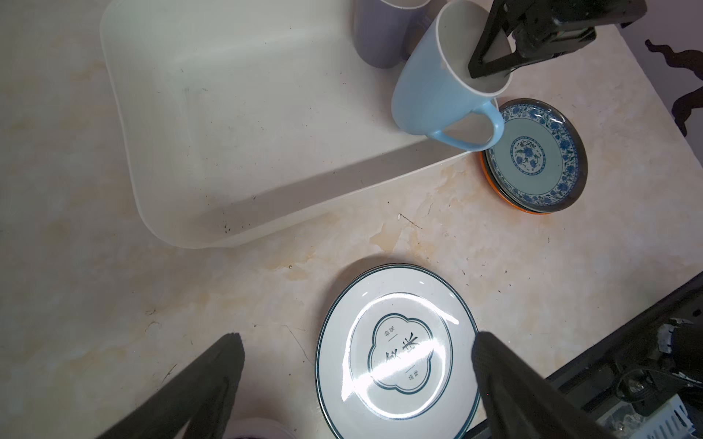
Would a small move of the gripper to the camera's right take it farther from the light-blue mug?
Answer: no
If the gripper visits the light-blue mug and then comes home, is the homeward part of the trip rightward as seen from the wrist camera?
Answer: no
